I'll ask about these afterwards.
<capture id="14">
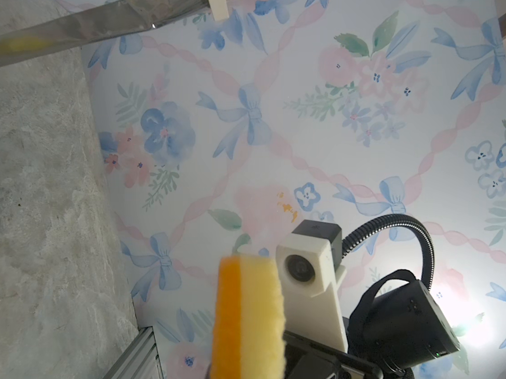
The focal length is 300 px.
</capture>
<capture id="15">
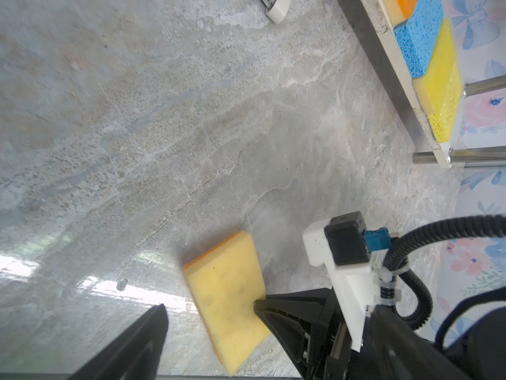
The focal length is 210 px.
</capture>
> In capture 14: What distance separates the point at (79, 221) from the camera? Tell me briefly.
Around 55.1 cm.
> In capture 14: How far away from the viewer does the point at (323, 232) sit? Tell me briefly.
20.4 cm, roughly.
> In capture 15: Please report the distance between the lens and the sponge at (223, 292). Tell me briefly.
Depth: 20.3 cm.
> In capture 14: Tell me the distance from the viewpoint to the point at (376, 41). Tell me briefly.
74.5 cm from the camera.
